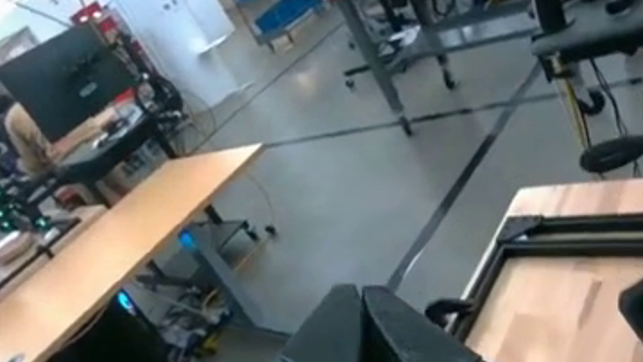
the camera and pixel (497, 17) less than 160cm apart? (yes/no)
No.

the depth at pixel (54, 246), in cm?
239.0cm.

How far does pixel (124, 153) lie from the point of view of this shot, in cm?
287.1cm.

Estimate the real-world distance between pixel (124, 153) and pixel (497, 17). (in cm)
219.5cm.

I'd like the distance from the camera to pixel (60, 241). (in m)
2.409m.

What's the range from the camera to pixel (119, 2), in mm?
4855mm.

